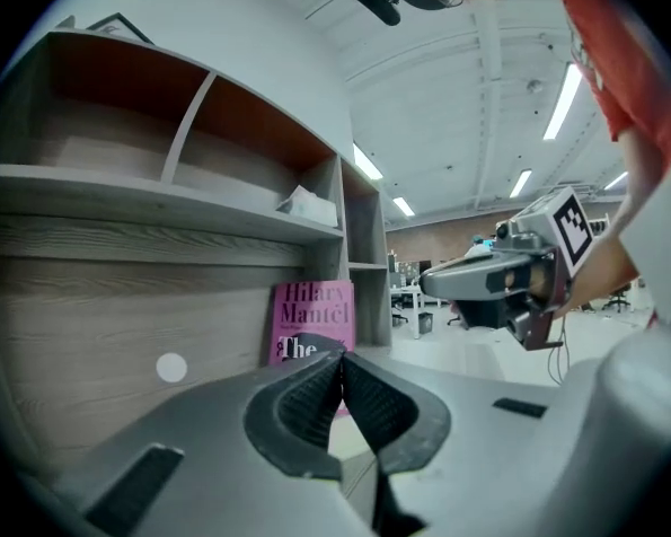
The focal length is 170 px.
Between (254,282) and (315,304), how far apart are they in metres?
0.130

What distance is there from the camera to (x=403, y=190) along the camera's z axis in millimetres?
3373

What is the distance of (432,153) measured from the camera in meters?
2.194

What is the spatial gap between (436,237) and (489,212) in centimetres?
171.0

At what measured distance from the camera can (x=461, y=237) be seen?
4.062m

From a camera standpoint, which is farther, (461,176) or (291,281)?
(461,176)

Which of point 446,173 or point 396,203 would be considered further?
point 396,203

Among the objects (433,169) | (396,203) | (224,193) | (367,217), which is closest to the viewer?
(224,193)

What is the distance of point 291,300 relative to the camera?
1.091 feet

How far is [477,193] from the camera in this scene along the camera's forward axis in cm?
309.8

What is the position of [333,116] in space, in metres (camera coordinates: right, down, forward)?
(-0.013, -0.715, 0.638)

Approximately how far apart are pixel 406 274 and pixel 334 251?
243.3 cm

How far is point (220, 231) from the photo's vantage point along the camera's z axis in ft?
0.825

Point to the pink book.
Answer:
(310, 322)

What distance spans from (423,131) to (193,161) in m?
2.709

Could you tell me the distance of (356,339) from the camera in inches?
24.56

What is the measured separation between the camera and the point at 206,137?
0.781 ft

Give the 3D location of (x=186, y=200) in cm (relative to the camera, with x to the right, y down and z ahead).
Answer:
(-15.6, -7.1, 13.7)
